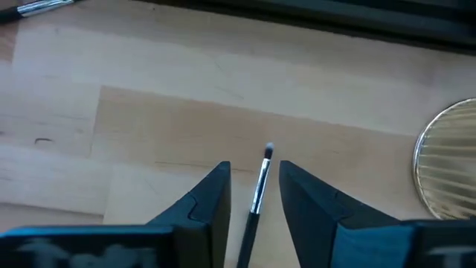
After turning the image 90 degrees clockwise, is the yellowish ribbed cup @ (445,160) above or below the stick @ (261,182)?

below

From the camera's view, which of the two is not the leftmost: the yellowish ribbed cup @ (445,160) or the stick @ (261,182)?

the yellowish ribbed cup

